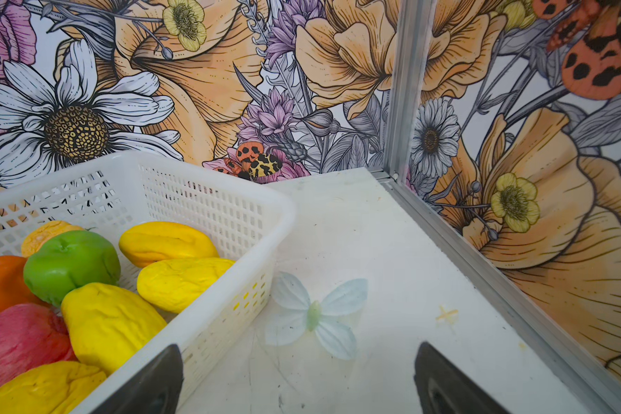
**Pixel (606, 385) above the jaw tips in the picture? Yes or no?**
no

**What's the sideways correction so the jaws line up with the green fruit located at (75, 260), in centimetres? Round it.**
left 21cm

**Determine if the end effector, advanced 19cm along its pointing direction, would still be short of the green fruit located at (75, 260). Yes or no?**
no

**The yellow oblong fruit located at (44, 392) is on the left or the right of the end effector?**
left

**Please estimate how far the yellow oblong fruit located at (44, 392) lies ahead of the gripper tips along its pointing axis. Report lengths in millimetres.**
21mm

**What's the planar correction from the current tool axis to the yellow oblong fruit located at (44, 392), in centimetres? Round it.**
left 15cm, down 6cm

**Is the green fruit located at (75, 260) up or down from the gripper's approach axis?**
down

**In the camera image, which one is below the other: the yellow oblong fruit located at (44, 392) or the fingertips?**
the yellow oblong fruit located at (44, 392)

